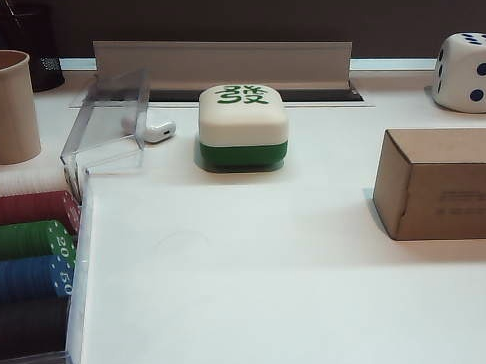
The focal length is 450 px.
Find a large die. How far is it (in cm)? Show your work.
Position in the image: (475, 68)
Edge pixels: (469, 112), (482, 34)
Size in the image = √((482 − 469)² + (112 − 34)²) = 79 px
Real size ≈ 10.0 cm
Distance = focal length × real size ÷ size in the image = 450 × 10.0 ÷ 79 = 57.0 cm
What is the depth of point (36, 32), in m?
0.60
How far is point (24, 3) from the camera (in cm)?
63.0
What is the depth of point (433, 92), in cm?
62.2
